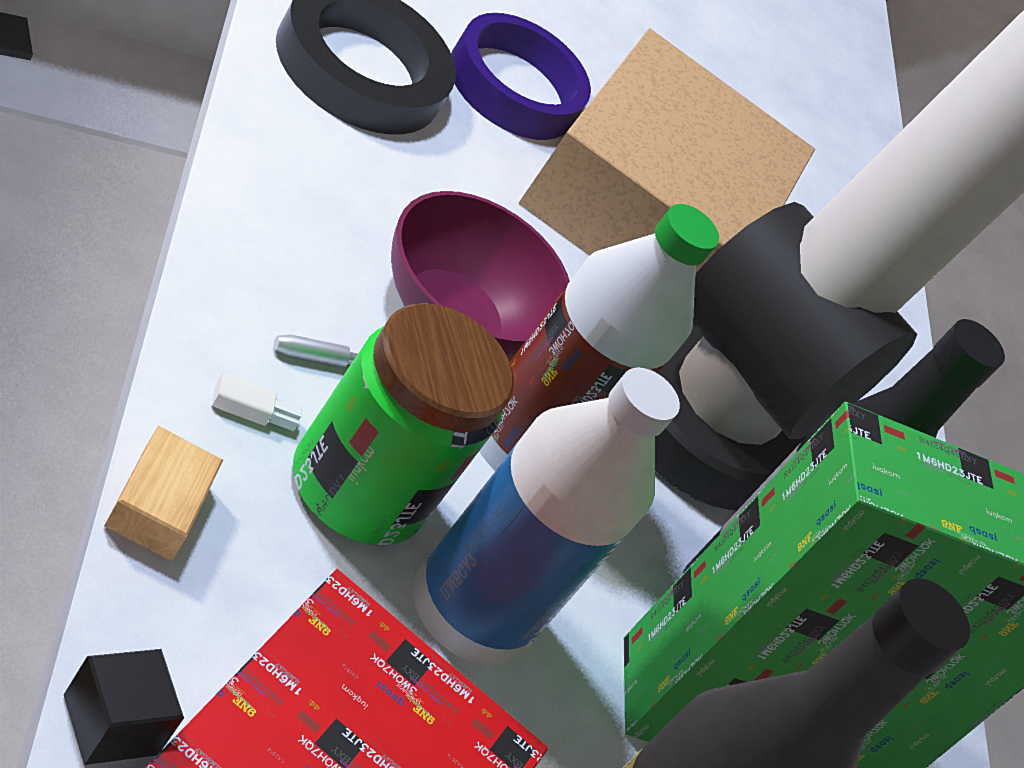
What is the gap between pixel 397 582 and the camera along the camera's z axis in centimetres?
100.0

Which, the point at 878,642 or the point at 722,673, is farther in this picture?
the point at 722,673

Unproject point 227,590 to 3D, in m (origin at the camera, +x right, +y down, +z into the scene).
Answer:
(-0.136, 0.099, 0.945)

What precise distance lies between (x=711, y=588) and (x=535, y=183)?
1.161ft

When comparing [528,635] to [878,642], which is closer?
[878,642]

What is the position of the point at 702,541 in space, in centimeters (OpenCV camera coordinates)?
(10.9, 9.0, 112.9)

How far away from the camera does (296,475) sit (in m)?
1.001

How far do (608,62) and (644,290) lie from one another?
44.4 centimetres

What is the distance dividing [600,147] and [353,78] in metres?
0.157

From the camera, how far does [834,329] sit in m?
1.071

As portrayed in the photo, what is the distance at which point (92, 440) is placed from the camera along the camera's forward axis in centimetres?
194.3

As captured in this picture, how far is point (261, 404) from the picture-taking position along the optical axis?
3.336 ft

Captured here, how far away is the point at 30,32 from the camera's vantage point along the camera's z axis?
2266mm

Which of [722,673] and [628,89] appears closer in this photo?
[722,673]

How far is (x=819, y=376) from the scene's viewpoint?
3.508 feet

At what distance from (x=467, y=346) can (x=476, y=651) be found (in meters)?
0.153

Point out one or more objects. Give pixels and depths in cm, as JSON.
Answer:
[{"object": "jar", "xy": [403, 424], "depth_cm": 93.9}]

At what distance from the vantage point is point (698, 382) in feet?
3.734
